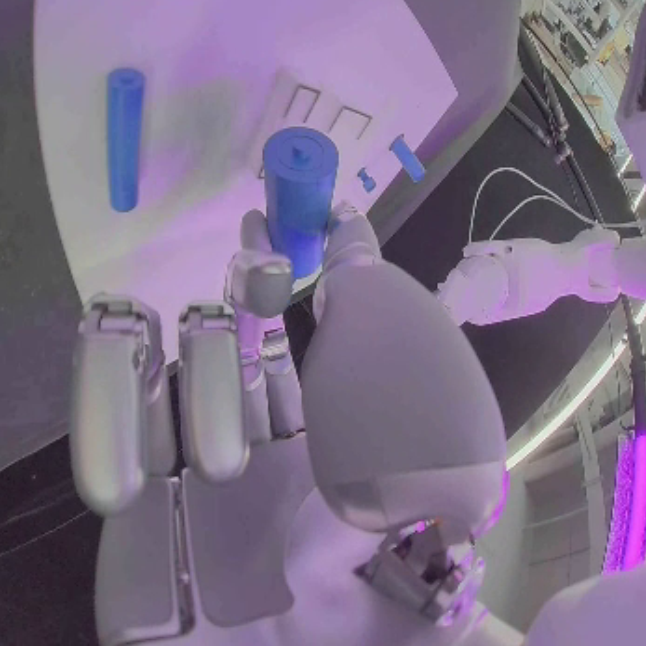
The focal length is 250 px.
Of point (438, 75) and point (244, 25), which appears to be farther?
point (438, 75)

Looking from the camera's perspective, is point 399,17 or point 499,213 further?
point 499,213

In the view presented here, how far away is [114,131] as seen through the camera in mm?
60

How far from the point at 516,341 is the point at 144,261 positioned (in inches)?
48.77

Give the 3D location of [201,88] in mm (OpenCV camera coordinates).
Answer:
(-54, -82, 83)

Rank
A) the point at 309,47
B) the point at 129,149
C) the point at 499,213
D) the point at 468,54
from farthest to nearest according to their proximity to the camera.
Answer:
the point at 499,213 → the point at 468,54 → the point at 309,47 → the point at 129,149

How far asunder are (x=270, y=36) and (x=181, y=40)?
0.042 meters

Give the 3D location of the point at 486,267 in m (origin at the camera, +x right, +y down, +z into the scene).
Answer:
(0.257, -0.064, 0.341)

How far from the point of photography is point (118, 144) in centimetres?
6.4

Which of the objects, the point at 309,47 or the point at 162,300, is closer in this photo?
the point at 309,47

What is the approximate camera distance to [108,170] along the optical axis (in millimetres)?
71

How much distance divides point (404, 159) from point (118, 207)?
249mm

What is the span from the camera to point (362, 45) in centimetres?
11.5

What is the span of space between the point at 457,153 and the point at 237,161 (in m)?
0.606

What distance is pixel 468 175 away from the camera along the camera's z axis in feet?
2.052

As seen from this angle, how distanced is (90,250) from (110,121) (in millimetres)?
73

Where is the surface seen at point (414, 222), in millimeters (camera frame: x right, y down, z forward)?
(300, -257, 760)

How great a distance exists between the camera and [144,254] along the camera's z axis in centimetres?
13.5

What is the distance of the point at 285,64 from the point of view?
0.099 meters

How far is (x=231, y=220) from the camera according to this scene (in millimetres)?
177

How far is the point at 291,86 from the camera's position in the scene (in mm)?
105

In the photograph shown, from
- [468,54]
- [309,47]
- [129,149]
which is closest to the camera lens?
[129,149]
